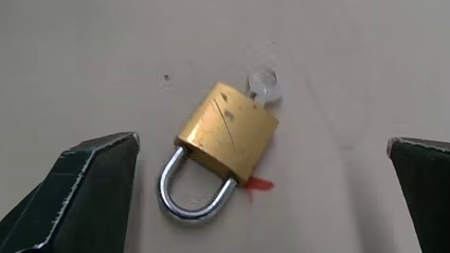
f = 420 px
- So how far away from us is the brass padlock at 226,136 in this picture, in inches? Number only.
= 4
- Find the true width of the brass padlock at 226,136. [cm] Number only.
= 2
